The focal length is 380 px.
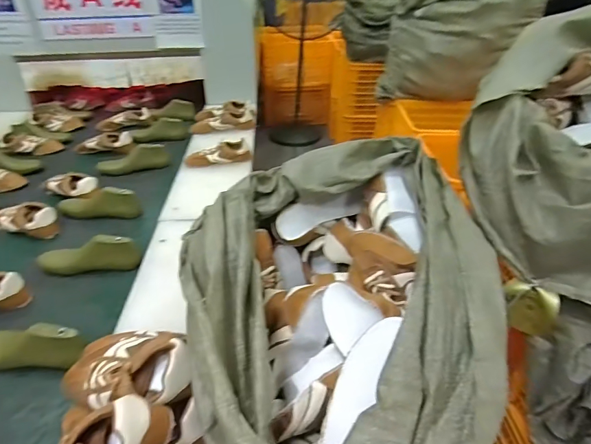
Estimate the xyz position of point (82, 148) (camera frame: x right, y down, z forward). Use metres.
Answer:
(-0.853, -0.291, 1.465)

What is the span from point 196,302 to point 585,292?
0.733 meters

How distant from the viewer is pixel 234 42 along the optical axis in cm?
172.6

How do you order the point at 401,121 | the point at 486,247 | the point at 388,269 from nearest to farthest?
the point at 486,247, the point at 388,269, the point at 401,121

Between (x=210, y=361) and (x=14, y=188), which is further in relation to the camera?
(x=14, y=188)

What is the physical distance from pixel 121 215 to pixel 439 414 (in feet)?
3.179

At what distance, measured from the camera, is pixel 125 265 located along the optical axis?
3.065 ft

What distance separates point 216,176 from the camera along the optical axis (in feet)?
3.990

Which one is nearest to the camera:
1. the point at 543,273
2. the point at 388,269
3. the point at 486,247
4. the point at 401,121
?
the point at 486,247

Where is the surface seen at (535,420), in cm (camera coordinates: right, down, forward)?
(47.8, 39.7, 80.6)

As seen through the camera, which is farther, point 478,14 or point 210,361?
point 478,14

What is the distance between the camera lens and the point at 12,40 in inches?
64.32

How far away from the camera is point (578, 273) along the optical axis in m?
0.765

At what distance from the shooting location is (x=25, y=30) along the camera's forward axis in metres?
1.618

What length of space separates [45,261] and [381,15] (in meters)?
2.125

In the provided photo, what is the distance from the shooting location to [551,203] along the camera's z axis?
755mm

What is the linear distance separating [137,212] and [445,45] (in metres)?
1.455

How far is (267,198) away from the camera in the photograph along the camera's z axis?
2.351 feet

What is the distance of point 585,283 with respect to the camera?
76.3 cm

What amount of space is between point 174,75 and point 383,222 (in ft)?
4.826

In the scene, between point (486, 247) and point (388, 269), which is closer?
point (486, 247)

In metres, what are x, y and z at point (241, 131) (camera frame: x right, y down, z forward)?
(-0.220, -0.361, 1.519)

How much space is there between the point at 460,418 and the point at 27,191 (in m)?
1.459
